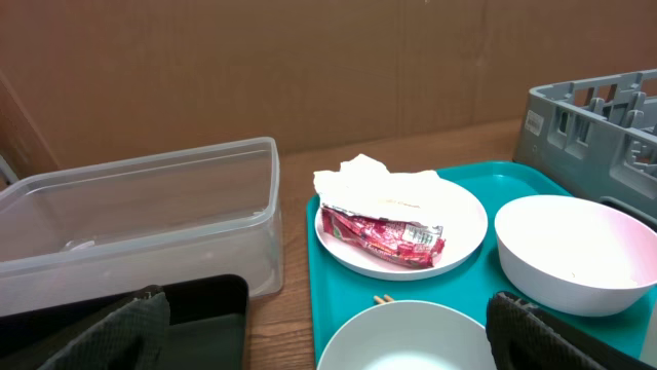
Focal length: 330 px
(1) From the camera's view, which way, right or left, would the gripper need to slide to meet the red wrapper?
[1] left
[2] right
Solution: [2]
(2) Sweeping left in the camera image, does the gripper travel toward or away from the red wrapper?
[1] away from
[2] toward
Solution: [1]
